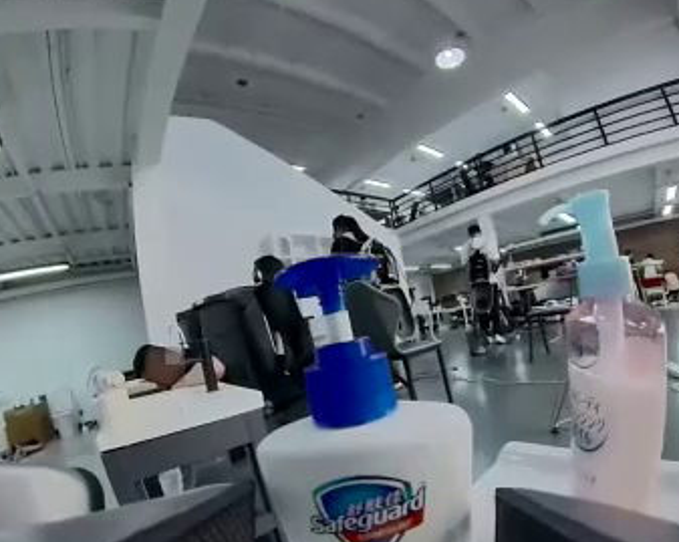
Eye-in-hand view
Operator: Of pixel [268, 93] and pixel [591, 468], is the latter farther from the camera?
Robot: No
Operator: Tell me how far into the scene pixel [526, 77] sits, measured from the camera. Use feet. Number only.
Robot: 17.8
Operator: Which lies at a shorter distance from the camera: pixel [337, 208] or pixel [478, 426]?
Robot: pixel [478, 426]
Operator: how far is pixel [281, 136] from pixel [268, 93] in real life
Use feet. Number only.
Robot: 4.4
